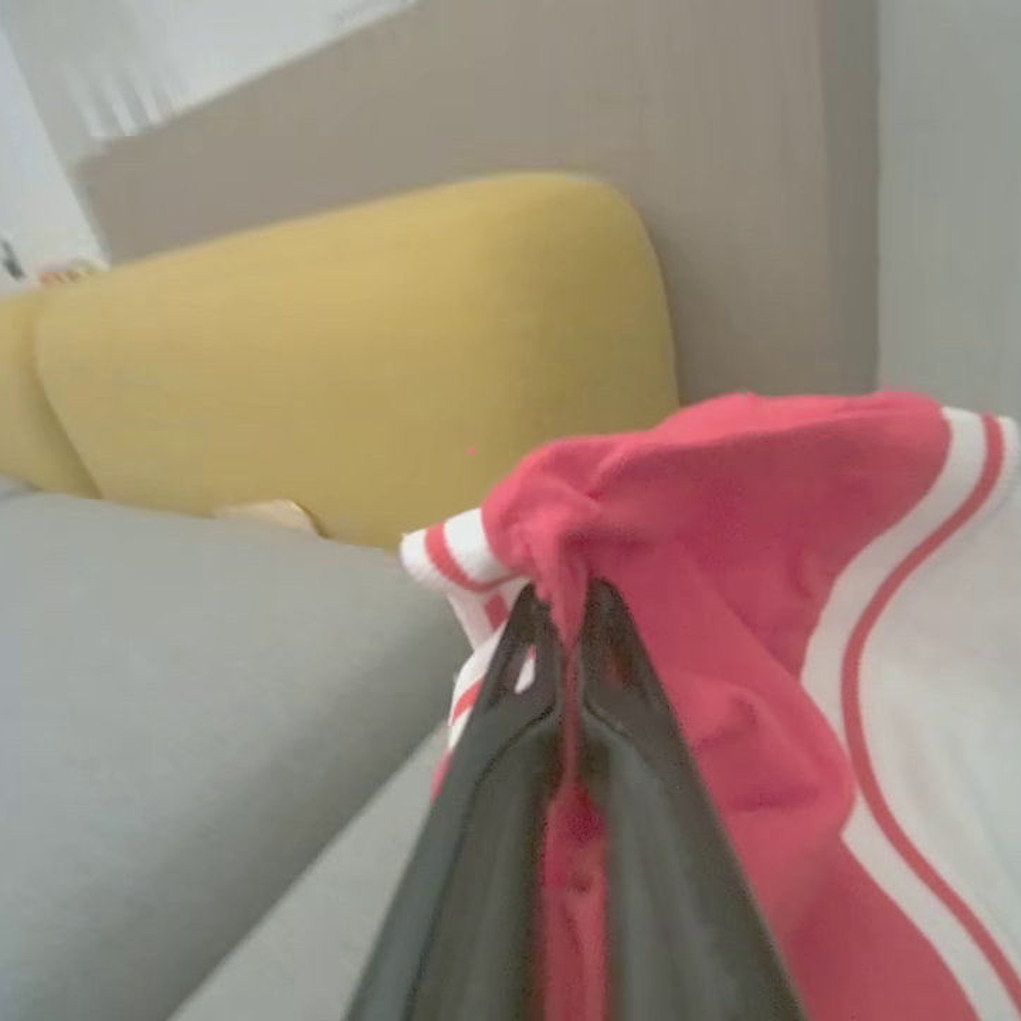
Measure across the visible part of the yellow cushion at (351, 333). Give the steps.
Actual size ~ 36.9 cm
Endpoints: (324, 216), (398, 535)
Size in pixels = sqrt((398 - 324)**2 + (535 - 216)**2) = 327 px
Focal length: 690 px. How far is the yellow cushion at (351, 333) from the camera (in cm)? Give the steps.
Depth = focal length * actual size / size in pixels = 690 * 36.9 / 327 = 77.9 cm
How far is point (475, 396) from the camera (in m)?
0.661
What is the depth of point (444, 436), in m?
0.707
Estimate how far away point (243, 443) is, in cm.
93.4
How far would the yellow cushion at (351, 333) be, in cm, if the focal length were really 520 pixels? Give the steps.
Depth = focal length * actual size / size in pixels = 520 * 36.9 / 327 = 58.7 cm
